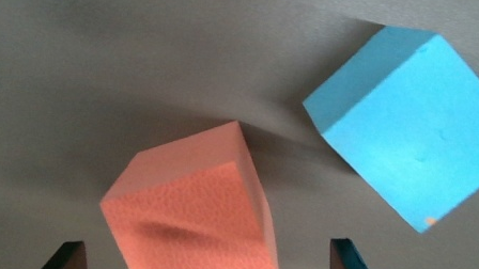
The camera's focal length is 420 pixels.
To push the orange block at (192, 228) closer to the light blue block at (419, 137), which way in the camera image should the gripper shove it, left or right?
A: right B: left
A

Which of left or right would make the claim 'the light blue block at (419, 137) isn't on the gripper's ___' a lie, judging by the camera view?
A: left B: right
B

